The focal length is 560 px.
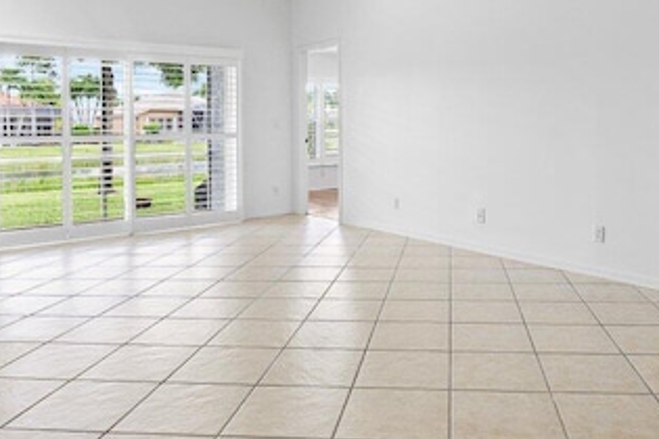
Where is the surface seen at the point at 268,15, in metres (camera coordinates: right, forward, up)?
(-0.76, 7.22, 2.70)

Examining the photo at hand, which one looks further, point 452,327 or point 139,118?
point 139,118

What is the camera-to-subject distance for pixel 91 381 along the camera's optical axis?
9.65 ft

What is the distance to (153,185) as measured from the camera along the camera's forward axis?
6835 mm

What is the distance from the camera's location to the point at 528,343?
3004mm

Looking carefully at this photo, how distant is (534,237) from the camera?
4.58 m

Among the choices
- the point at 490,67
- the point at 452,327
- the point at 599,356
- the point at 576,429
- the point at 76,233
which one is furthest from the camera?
the point at 76,233

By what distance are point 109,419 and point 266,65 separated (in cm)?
552

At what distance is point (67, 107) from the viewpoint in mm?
6274

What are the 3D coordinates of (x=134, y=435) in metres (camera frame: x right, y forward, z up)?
(-0.70, 2.41, -0.79)

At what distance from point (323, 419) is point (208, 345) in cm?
107

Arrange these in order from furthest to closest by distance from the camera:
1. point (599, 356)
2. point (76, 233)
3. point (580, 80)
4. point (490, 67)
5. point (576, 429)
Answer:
point (76, 233), point (490, 67), point (580, 80), point (599, 356), point (576, 429)

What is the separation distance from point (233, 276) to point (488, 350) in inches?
92.8

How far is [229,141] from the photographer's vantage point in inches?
285

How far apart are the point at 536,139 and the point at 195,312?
291cm

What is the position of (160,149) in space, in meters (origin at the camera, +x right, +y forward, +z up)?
(-1.89, 6.80, 0.87)

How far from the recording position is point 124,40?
251 inches

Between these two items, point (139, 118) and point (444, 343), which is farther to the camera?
point (139, 118)

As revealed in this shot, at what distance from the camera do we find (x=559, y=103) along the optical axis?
4204 mm

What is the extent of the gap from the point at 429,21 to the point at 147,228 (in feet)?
13.0

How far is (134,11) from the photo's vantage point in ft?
21.0

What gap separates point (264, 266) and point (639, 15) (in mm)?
3593

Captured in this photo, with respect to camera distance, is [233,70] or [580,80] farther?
[233,70]
